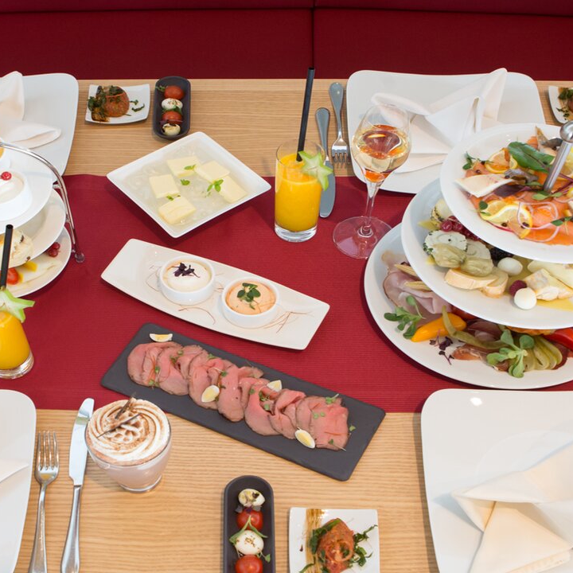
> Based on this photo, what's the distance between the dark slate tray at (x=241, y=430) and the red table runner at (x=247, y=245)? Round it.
29 centimetres
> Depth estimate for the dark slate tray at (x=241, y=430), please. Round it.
102 centimetres
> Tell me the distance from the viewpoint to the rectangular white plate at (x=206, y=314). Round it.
112 centimetres
